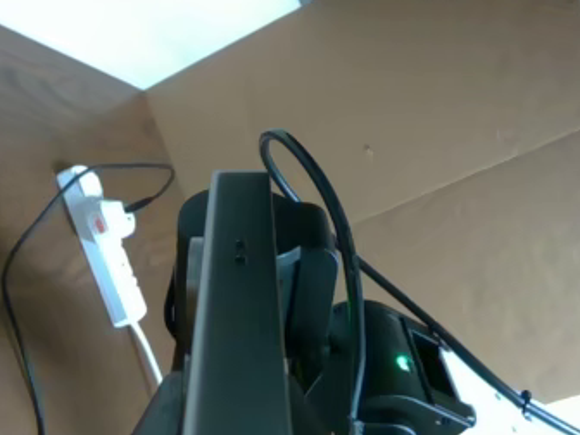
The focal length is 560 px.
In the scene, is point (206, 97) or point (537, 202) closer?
point (537, 202)

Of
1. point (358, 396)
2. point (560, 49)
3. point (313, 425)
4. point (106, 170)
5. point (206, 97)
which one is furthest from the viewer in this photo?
point (206, 97)

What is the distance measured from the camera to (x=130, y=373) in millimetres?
670

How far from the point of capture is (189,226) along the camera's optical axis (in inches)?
9.61

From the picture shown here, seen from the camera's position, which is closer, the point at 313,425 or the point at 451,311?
the point at 313,425

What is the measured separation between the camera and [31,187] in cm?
61.9

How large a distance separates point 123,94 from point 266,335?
1001 millimetres

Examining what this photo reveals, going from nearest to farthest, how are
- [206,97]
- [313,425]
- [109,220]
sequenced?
[313,425], [109,220], [206,97]

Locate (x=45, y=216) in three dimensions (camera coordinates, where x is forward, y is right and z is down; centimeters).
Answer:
(62.4, -28.1, -0.1)

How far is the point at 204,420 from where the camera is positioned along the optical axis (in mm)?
67

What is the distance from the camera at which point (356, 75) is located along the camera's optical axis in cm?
101.0

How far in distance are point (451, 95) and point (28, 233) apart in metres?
0.718

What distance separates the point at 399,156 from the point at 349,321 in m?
0.763

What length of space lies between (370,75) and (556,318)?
514mm

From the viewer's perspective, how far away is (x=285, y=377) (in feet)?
0.245

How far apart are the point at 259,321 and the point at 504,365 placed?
98.6cm

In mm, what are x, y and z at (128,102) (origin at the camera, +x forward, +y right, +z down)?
(1017, -300, -213)

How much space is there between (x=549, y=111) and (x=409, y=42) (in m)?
0.257

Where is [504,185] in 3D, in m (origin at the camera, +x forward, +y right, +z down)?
(0.966, 0.357, -0.054)

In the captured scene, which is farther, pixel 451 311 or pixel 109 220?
pixel 451 311

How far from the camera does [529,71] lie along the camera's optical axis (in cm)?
95.5

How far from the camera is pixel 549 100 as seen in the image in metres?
0.951

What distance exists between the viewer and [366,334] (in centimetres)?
29.3
